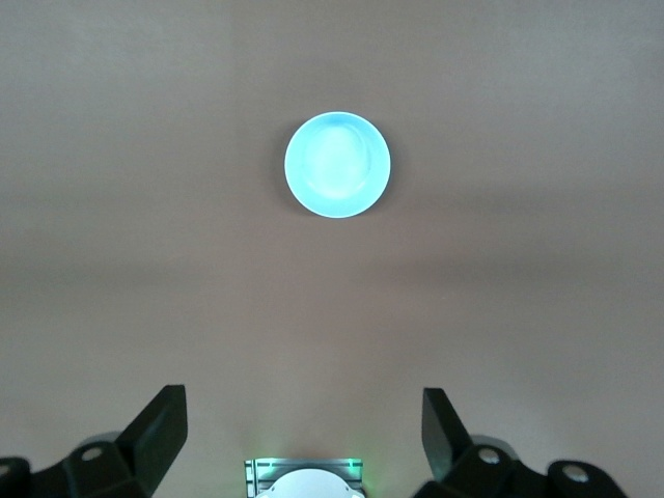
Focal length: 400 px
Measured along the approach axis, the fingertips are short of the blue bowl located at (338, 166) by 35 centimeters.
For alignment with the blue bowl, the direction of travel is right.
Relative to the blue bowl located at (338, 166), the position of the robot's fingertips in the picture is lower.
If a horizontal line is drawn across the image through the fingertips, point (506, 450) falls below it.
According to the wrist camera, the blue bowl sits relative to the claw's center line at 12 centimeters up.
